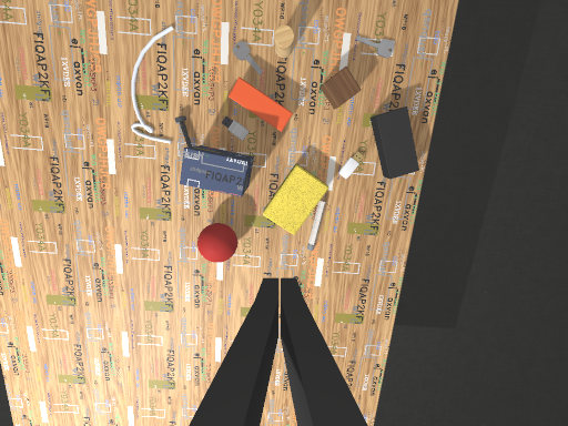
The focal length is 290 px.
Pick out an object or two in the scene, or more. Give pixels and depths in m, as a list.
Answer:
- USB stick [235, 128]: 0.400 m
- sponge [295, 199]: 0.406 m
- pencil [316, 223]: 0.433 m
- ball [217, 242]: 0.393 m
- block [260, 104]: 0.372 m
- plug [351, 164]: 0.414 m

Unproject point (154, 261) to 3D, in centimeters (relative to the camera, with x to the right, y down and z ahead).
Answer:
(-20.4, 7.6, 45.8)

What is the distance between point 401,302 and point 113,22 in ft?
4.582

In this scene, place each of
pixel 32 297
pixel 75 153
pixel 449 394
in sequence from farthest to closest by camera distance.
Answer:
pixel 449 394 > pixel 32 297 > pixel 75 153

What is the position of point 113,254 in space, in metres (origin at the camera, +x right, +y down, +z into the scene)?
(-0.266, 0.065, 0.455)

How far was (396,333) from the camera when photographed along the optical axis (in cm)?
138.7

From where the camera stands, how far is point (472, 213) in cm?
123.6

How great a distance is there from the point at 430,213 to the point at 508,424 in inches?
50.53

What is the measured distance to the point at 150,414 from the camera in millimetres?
537

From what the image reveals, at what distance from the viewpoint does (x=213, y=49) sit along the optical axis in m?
0.381

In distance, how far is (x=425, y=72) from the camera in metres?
0.390

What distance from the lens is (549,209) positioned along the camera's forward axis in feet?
4.044

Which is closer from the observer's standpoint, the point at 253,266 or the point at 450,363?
the point at 253,266

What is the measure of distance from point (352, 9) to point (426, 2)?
0.094m

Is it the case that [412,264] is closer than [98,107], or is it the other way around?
[98,107]

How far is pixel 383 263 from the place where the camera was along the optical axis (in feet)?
1.514

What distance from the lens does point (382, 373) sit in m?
0.516

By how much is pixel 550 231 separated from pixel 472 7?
3.189 ft
